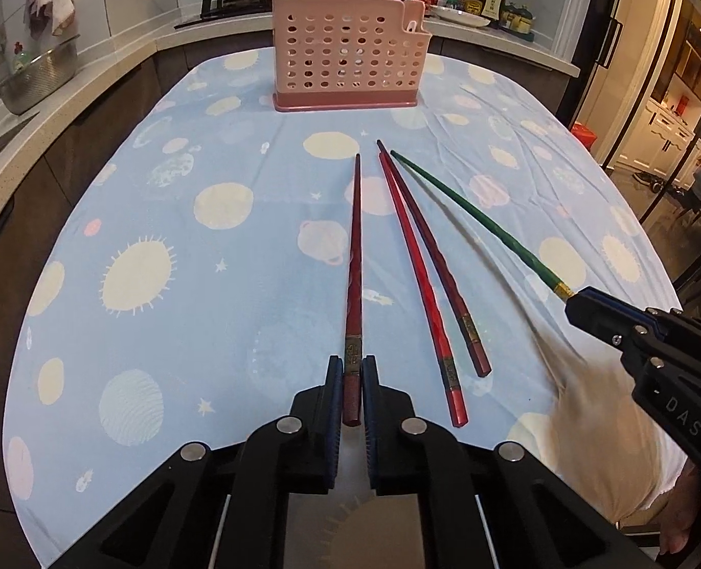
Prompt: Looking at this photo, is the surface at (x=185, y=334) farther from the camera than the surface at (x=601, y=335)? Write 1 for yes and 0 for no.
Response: 1

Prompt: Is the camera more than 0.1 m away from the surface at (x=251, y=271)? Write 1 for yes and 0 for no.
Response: 1

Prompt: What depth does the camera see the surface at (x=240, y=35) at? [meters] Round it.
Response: approx. 0.59 m

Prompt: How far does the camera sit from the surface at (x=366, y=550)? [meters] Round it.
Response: approx. 0.11 m

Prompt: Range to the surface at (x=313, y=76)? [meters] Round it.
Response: approx. 0.29 m

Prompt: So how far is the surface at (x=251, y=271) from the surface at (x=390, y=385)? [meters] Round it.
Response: approx. 0.11 m

